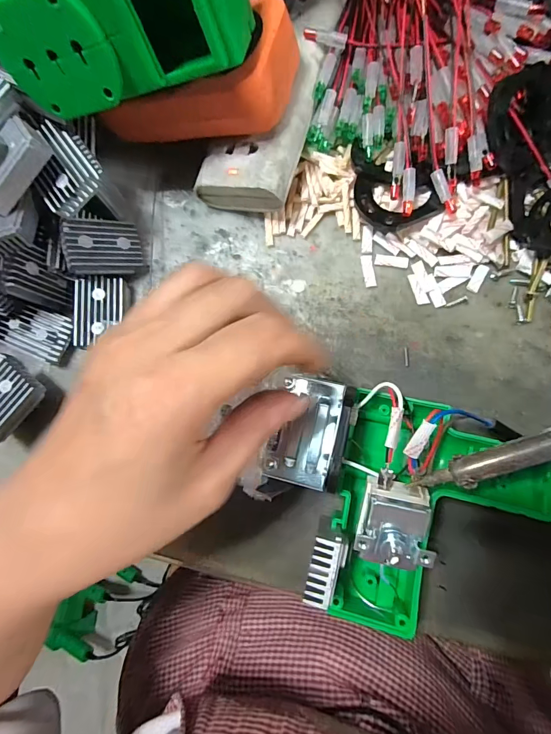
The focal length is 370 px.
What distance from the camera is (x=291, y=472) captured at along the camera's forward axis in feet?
0.657

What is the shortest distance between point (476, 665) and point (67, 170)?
0.464 m

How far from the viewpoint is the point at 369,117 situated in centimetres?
23.0

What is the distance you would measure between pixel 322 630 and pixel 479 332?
0.256 m

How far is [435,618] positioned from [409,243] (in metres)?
0.222

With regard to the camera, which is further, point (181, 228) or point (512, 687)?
point (512, 687)

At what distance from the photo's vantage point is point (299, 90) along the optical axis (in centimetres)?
22.5

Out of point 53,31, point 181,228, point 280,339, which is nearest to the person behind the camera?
point 280,339

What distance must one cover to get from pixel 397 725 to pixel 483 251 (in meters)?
0.323

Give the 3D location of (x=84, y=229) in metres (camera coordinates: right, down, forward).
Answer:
(-0.119, -0.086, 0.232)

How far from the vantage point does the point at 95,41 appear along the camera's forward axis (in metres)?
0.172

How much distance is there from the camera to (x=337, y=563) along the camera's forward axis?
0.173 metres

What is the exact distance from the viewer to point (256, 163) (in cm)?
22.3

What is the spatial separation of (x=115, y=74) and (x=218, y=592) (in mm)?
393

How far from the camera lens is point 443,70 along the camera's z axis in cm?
21.1

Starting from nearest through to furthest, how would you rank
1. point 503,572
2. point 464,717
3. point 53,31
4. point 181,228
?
point 53,31 < point 503,572 < point 181,228 < point 464,717

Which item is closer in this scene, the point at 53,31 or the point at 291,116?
the point at 53,31

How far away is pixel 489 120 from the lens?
0.690 feet

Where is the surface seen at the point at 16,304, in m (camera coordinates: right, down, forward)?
(-0.167, -0.041, 0.240)

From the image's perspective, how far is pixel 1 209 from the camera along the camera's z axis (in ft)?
0.667

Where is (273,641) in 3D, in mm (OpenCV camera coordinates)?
(-2, 222, 300)

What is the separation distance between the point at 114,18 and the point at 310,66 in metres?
0.116

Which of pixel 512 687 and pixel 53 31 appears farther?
pixel 512 687
